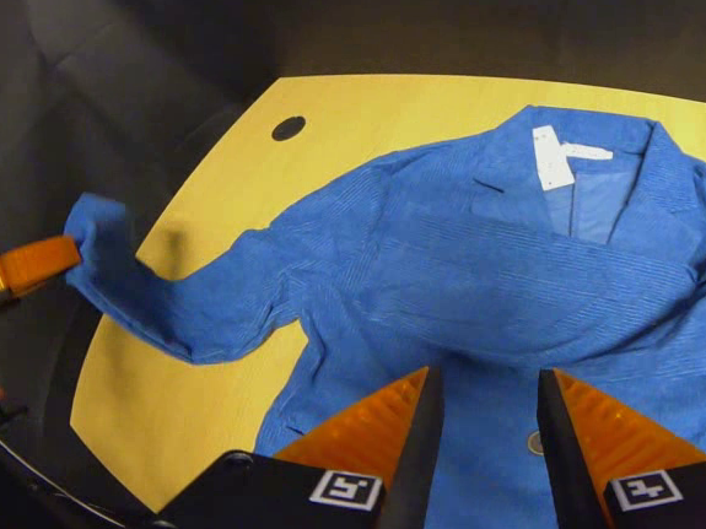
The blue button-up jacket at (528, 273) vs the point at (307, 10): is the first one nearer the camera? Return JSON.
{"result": true}

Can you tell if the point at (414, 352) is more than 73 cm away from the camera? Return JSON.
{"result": false}

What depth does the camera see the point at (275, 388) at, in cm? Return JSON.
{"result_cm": 35.8}

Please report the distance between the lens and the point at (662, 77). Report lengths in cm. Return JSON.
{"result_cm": 31.3}

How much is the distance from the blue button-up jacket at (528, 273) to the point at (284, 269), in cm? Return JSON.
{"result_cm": 24.3}

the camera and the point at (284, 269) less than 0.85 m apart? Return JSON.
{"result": true}

